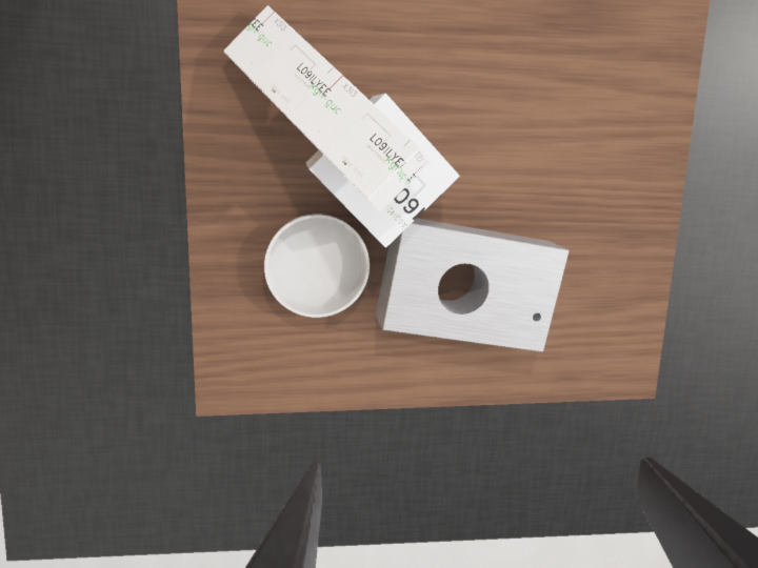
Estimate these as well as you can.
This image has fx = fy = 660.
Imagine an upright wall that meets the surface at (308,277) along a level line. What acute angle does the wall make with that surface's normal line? About 0°
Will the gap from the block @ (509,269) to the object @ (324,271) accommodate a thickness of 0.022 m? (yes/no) No
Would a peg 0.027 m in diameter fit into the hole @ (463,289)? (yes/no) Yes
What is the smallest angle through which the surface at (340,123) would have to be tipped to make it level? About 38°
